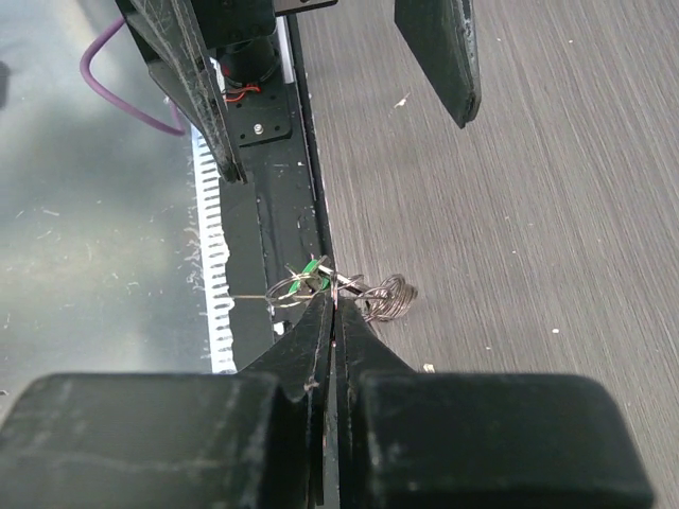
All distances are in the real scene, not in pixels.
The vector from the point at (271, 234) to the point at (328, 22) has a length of 26.5 centimetres.
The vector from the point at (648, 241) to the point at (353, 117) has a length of 31.1 centimetres.
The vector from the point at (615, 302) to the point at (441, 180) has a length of 19.4 centimetres.
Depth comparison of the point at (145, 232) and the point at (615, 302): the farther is the point at (145, 232).
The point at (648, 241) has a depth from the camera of 37.8 centimetres.
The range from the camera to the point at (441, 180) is 42.1 centimetres.
